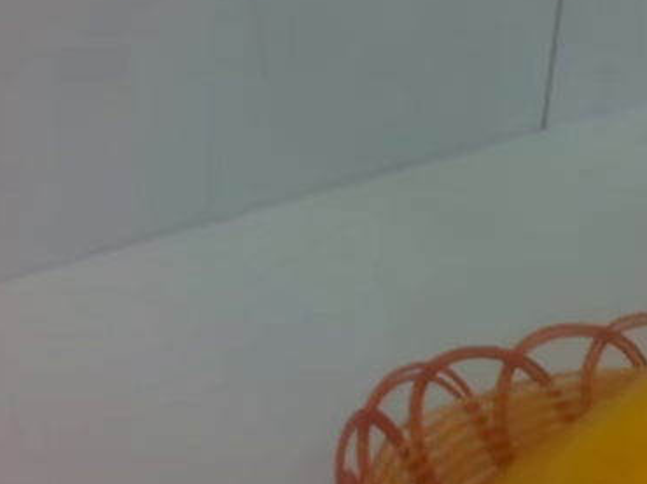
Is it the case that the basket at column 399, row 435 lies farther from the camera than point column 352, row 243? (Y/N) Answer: N.
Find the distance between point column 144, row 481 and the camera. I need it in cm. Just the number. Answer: 32.6
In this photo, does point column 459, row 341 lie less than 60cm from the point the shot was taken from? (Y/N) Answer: Y.
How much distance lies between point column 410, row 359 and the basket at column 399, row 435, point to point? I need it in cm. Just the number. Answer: 11.1
